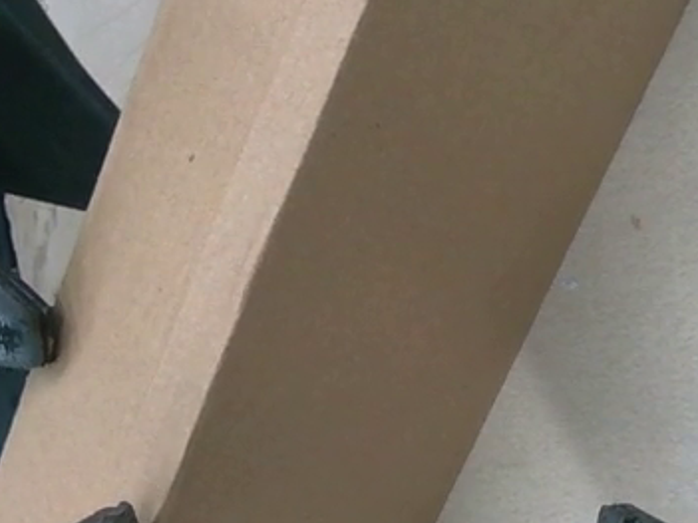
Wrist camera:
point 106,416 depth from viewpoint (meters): 0.160
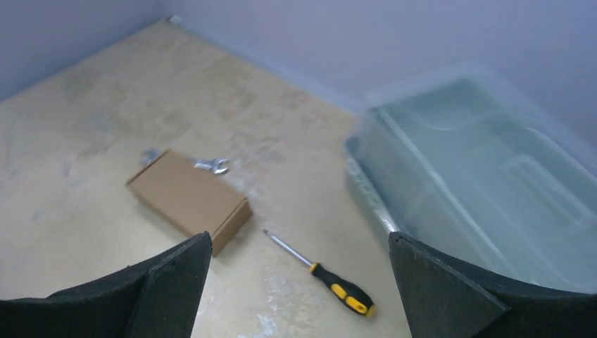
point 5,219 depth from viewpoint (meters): 0.504
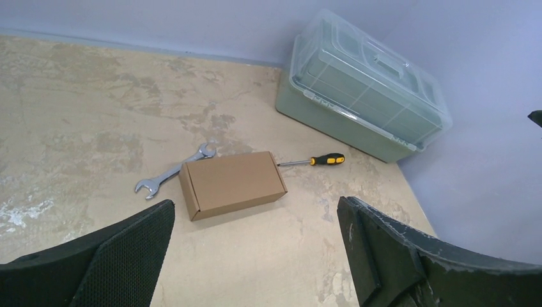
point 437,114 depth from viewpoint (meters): 0.652
